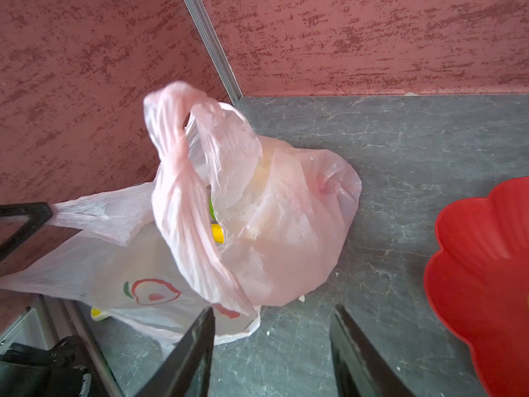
1. How far apart sideways are the gripper tips and the red flower-shaped dish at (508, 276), and in what direction? Answer in a sentence.
Measured sideways from the fingers, the position of the red flower-shaped dish is 274 mm right.
2. Teleop check — nudging the hand 200 mm forward, would it still be short of the red flower-shaped dish? Reply YES or NO.
NO
